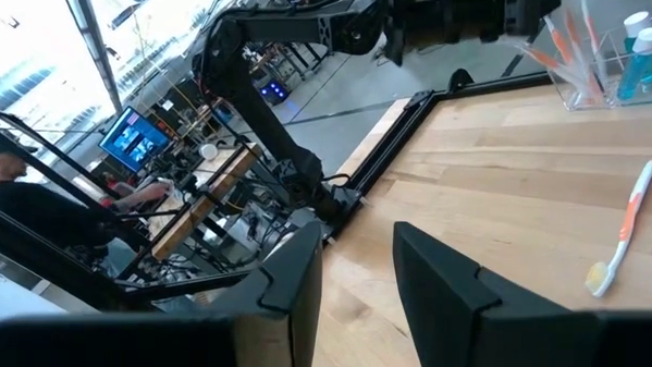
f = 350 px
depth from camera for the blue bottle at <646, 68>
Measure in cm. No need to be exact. about 42 cm
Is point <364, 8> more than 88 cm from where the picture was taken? no
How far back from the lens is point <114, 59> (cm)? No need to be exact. about 474 cm
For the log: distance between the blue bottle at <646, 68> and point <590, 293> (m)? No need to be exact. about 0.29 m
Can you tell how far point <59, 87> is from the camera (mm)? about 4434 mm
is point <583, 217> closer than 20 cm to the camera no
